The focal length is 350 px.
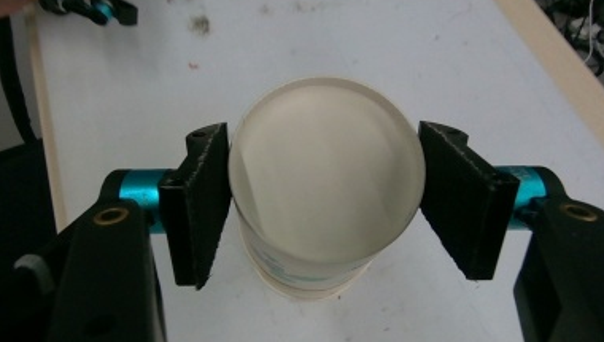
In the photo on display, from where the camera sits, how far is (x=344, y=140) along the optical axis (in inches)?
4.04

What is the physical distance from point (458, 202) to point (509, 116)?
1.070 ft

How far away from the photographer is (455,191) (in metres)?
0.089

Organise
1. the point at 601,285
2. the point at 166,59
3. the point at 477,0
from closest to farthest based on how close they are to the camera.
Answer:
the point at 601,285 → the point at 166,59 → the point at 477,0

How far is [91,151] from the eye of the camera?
0.320m

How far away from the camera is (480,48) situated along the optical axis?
38.5cm

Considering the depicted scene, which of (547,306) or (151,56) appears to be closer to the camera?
(547,306)

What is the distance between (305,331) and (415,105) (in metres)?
0.239

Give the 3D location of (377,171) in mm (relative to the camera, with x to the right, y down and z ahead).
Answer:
(22, 0, 99)

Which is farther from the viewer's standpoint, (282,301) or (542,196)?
(282,301)

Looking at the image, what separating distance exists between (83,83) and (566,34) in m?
1.523

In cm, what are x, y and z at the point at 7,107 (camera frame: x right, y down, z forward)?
(-88.0, -19.0, 100.4)

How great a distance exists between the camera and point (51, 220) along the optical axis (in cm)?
43.4

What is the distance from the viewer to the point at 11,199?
0.436 m

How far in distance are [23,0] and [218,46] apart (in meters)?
0.182

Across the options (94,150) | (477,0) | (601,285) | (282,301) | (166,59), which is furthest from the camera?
(477,0)

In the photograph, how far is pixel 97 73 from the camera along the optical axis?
0.349m

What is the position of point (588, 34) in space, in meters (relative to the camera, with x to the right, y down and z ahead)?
(1.015, -0.484, 1.229)

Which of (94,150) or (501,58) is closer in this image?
(94,150)

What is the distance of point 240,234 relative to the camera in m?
0.301

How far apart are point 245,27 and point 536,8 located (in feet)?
1.188

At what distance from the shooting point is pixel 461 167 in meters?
0.085

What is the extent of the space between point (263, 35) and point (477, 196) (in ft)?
1.131
